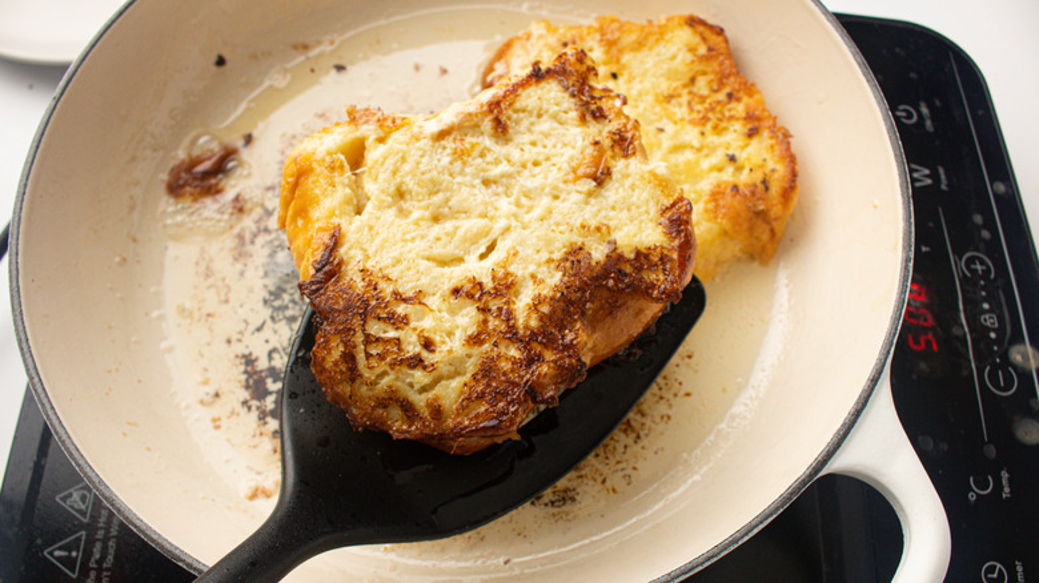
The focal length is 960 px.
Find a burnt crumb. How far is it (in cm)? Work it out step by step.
Pixel: (201, 173)
Edges: (167, 191), (237, 153)
Size in the image = √((237 - 167)² + (191 - 153)²) = 80 px
True size ≈ 2.8 cm
Distance = focal length · true size / size in the image = 960 · 2.8 / 80 = 33.6 cm
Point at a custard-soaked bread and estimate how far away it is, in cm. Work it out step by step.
Pixel: (482, 254)
Edges: (315, 346), (650, 167)
Size in the image = √((650 - 315)² + (346 - 167)²) = 380 px
True size ≈ 10.5 cm
Distance = focal length · true size / size in the image = 960 · 10.5 / 380 = 26.5 cm
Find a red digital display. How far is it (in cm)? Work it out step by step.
Pixel: (919, 321)
Edges: (915, 282), (923, 352)
Size in the image = √((923 - 915)² + (352 - 282)²) = 70 px
True size ≈ 2.3 cm
Distance = focal length · true size / size in the image = 960 · 2.3 / 70 = 31.5 cm
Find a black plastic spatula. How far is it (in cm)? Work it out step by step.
Pixel: (421, 474)
Edges: (201, 578), (701, 310)
Size in the image = √((701 - 201)² + (578 - 310)²) = 567 px
True size ≈ 16.3 cm
Distance = focal length · true size / size in the image = 960 · 16.3 / 567 = 27.6 cm
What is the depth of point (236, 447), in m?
0.311
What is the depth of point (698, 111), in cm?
32.4
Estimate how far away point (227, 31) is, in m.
0.345
